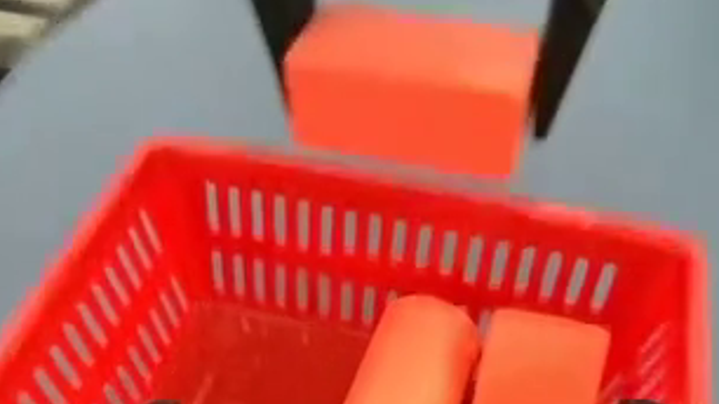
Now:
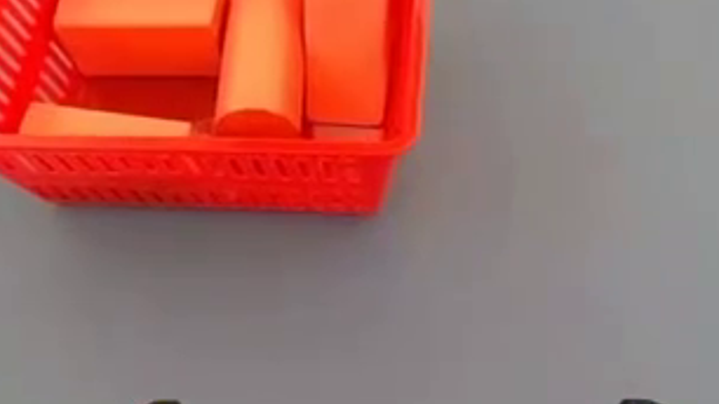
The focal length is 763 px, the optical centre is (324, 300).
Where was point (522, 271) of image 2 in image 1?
out of view
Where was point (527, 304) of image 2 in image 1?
out of view
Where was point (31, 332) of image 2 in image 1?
out of view
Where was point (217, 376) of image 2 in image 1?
out of view
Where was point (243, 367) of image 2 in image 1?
out of view
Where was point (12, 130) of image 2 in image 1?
out of view
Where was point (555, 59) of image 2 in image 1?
out of view
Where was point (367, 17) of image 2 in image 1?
out of view
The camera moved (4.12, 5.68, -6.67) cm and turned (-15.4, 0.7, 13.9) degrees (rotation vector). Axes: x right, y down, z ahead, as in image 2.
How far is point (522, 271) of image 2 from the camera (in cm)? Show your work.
Match in image 1: out of view, so can't triangulate
Depth: about 24.1 cm
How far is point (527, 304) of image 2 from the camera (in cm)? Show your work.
Match in image 1: out of view, so can't triangulate
Depth: about 23.7 cm
